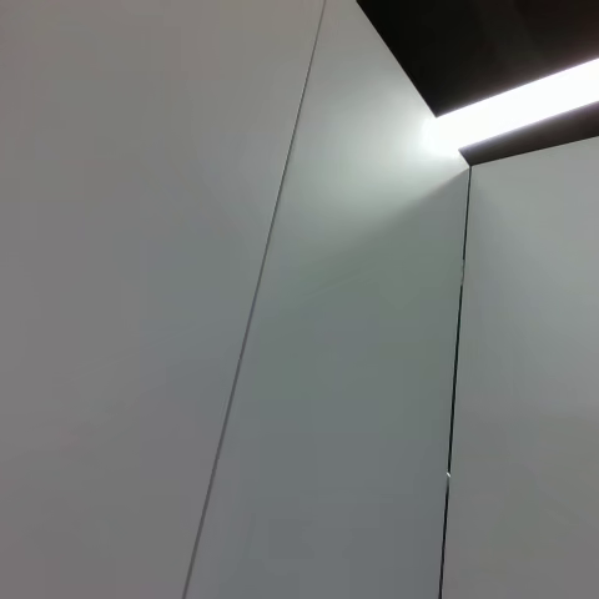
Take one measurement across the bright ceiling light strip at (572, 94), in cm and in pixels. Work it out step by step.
True size ~ 16.2 cm
Opposite edges: (564, 70), (577, 108)
Size in the image = sqrt((577 - 564)**2 + (108 - 70)**2) = 40 px
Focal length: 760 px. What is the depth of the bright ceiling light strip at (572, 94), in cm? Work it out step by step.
Distance = focal length * true size / size in the image = 760 * 16.2 / 40 = 307.8 cm
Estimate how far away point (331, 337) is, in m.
0.805
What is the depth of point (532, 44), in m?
3.325
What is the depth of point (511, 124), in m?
3.386
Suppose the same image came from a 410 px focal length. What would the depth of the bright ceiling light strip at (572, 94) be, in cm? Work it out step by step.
Distance = focal length * true size / size in the image = 410 * 16.2 / 40 = 166.1 cm
